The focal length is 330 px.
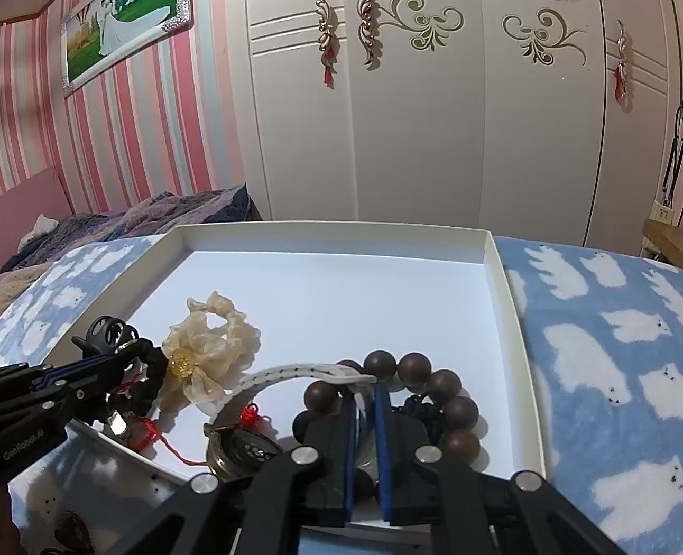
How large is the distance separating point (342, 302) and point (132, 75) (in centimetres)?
216.1

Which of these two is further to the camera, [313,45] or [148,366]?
[313,45]

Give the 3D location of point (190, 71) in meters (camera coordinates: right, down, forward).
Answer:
(-0.829, -1.134, 1.366)

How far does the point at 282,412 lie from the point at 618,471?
7.53 inches

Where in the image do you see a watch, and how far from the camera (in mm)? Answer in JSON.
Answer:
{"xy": [245, 448], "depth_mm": 119}

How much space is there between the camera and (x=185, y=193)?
1.74 metres

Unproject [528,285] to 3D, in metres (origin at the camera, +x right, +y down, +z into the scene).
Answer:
(0.157, 0.004, 0.242)

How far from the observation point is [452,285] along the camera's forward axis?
0.828ft

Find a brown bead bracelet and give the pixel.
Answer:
[444, 388]

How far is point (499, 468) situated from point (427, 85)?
940 millimetres

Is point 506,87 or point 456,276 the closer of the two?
point 456,276

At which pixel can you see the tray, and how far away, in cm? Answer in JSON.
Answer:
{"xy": [513, 330], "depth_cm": 16.7}

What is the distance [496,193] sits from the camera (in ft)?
2.93

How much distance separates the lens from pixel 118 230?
1176mm

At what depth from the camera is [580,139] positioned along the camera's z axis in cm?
73.4

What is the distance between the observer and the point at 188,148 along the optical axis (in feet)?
5.26

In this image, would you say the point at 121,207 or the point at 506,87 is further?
the point at 121,207

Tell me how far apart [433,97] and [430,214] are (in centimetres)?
36.2

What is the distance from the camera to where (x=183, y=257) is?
1.099 feet

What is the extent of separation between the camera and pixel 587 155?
2.460 feet
